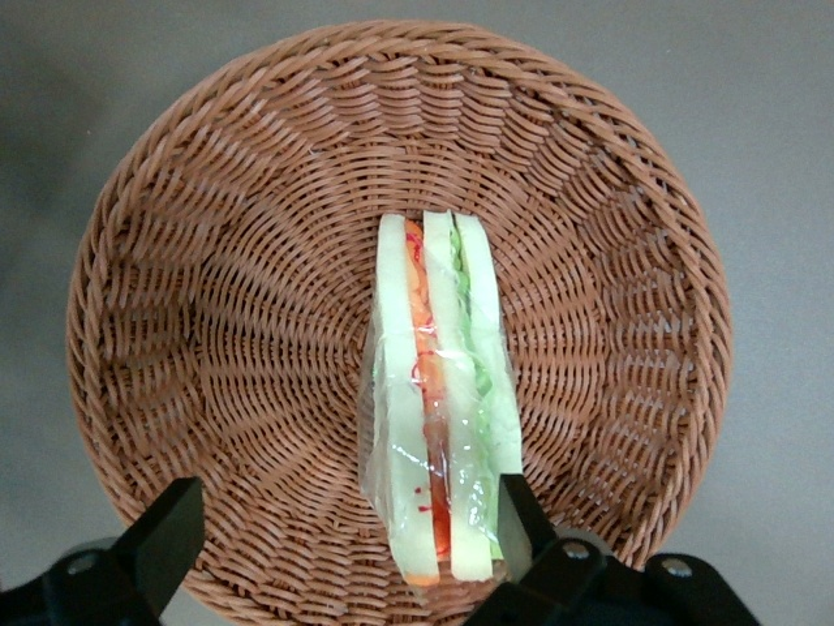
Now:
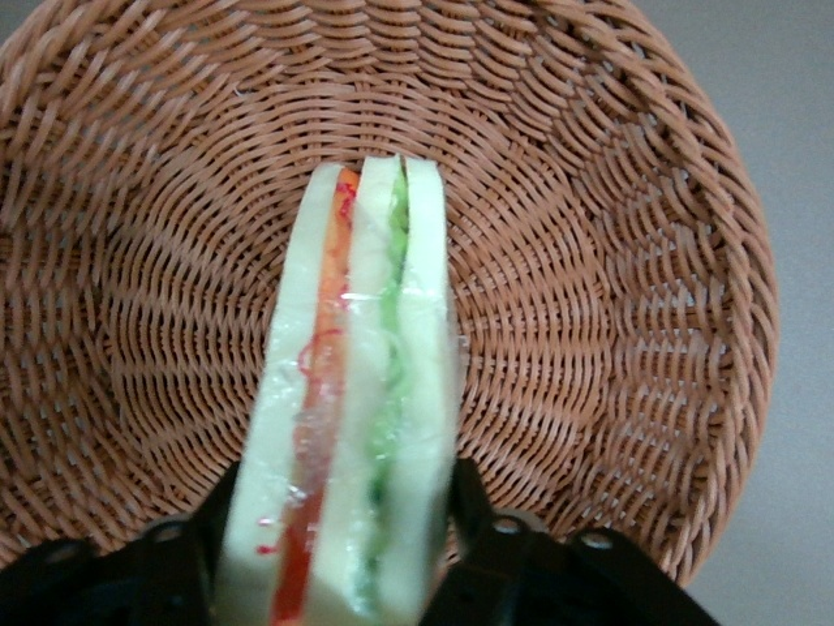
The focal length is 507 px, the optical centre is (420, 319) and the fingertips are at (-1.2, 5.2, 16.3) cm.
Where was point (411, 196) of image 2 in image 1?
[465, 246]
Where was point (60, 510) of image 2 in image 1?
[166, 481]
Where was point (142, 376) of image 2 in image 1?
[226, 376]
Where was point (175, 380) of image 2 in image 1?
[253, 380]
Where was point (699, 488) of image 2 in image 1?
[669, 473]
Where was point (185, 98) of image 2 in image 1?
[271, 157]
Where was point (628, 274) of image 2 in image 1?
[620, 303]
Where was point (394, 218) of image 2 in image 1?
[454, 263]
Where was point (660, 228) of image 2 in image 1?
[645, 271]
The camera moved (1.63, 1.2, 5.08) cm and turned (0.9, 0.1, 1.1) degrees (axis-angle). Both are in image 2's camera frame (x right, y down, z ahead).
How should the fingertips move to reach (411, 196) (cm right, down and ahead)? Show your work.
In image 1: (465, 246)
Lens distortion: small
With the camera's turn undone = (465, 246) rotated by (-0.9, -0.1, -1.1) degrees = (463, 253)
Disparity in y = 253 − 196 = 57 px
Pixels from centre = 253 − 319 = -66 px
Depth = (focal length × move down − pixels from centre × move ahead) / disparity = (507 × 1.2 − (-66) × 5.08) / 57 = (608.4 − (-335.28)) / 57 = 943.68 / 57 = 16.6 cm
Right of the camera = (x − centre x) × depth / focal length = (411 − 420) × 16.6 / 507 = -0.3 cm
Down from the camera = (y − centre y) × depth / focal length = (196 − 319) × 16.6 / 507 = -4.0 cm
From the fingertips = (right, down, depth) − fingertips = (-0.3, -4.0, 16.6) − (-1.2, 5.2, 16.3) = (0.9, -9.2, 0.3) cm
Would closing now pinch that exact spot? no
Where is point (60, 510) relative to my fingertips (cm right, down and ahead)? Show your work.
In image 1: (166, 481)
Lens distortion: small
With the camera's turn undone = (166, 481) rotated by (-0.9, -0.1, -1.1) degrees = (167, 495)
Disparity in x = 167 − 60 = 107 px
Pixels from centre = 167 − 420 = -253 px
Depth = (focal length × move right − pixels from centre × move ahead) / disparity = (507 × 1.63 − (-253) × 5.08) / 107 = (826.41 − (-1285.24)) / 107 = 2111.65 / 107 = 19.7 cm
Right of the camera = (x − centre x) × depth / focal length = (60 − 420) × 19.7 / 507 = -14.0 cm
Down from the camera = (y − centre y) × depth / focal length = (510 − 319) × 19.7 / 507 = 7.4 cm
From the fingertips = (right, down, depth) − fingertips = (-14.0, 7.4, 19.7) − (-1.2, 5.2, 16.3) = (-12.8, 2.2, 3.4) cm
Would closing now pinch that exact spot? no
